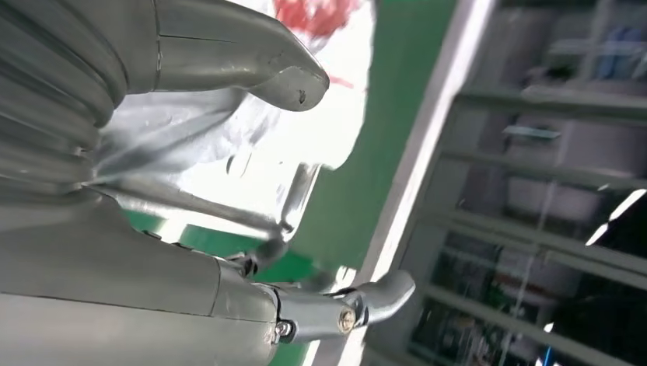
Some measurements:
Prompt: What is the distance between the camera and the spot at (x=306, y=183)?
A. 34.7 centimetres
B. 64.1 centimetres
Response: A

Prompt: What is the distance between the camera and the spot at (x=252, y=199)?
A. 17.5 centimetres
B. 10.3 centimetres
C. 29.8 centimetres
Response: C

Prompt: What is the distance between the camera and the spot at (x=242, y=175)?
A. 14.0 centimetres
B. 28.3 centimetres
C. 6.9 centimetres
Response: B

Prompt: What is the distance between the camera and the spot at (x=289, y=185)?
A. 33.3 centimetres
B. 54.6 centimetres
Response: A

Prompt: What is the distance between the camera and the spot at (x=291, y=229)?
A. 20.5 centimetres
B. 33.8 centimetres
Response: B

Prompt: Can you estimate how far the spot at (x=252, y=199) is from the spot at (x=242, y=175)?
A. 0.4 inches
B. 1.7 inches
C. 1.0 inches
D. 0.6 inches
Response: C

